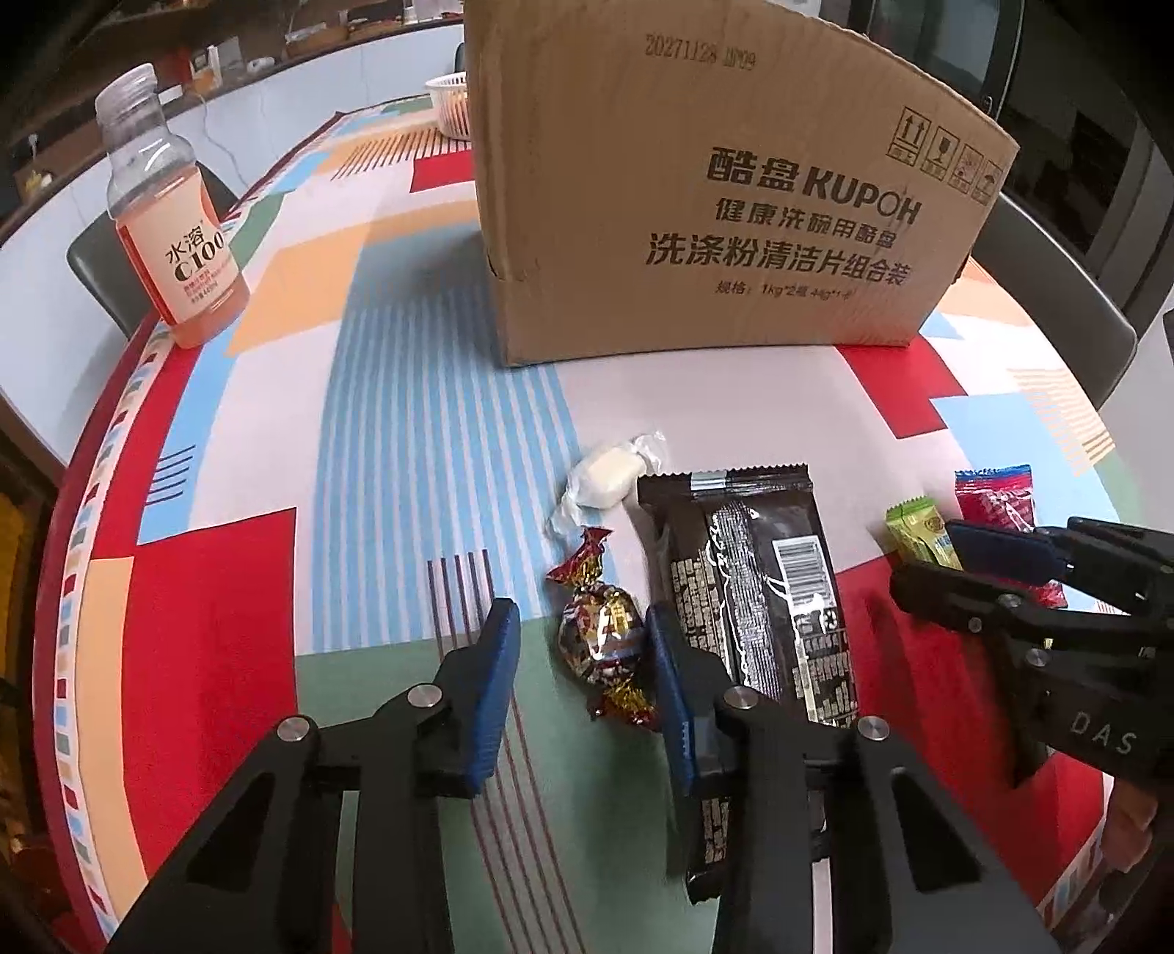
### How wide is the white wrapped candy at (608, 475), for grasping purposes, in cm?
2.0 cm

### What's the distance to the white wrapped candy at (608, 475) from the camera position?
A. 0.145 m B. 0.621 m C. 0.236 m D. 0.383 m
A

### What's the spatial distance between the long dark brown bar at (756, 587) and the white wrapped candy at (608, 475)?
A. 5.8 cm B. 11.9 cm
A

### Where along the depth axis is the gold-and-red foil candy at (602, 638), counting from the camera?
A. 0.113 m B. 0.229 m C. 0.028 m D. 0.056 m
A

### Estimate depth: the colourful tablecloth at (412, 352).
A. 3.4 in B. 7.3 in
B

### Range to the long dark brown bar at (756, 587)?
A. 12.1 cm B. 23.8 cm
A

